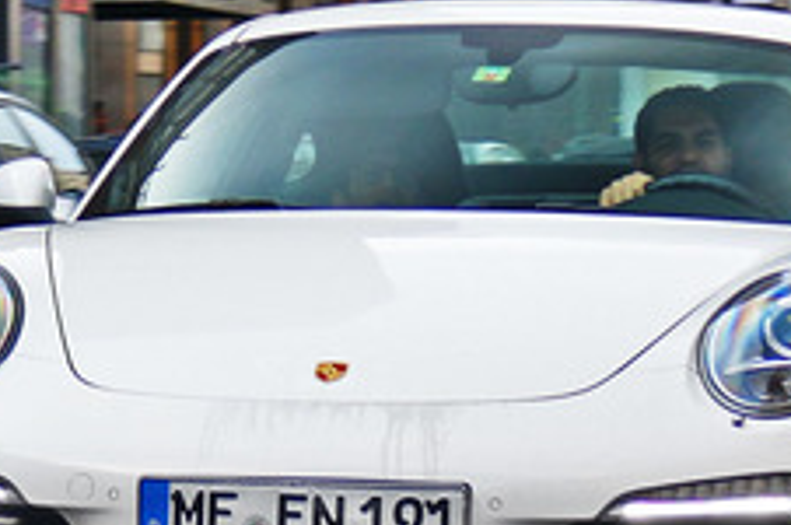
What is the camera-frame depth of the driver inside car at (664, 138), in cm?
824.2
